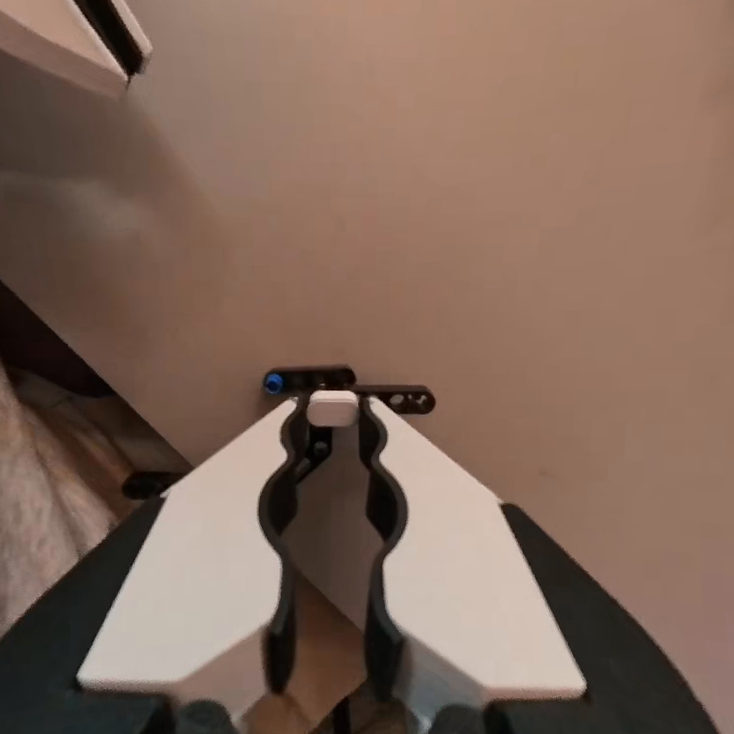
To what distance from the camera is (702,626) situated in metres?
0.211

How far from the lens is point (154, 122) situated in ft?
0.534

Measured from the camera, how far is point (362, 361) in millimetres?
180

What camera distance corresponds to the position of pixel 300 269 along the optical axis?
0.570ft

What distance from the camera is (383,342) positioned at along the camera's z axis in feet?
0.591

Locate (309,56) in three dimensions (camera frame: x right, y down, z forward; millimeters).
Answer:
(-18, -90, 165)

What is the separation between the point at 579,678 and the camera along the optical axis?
61 millimetres

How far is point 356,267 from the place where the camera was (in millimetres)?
175

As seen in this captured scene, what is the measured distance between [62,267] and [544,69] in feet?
0.537

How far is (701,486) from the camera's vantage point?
20.0 cm

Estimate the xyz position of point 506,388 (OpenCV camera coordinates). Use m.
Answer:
(0.050, 0.010, 0.187)

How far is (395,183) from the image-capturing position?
17.3cm

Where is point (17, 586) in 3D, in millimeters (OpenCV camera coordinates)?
(-129, 81, 165)
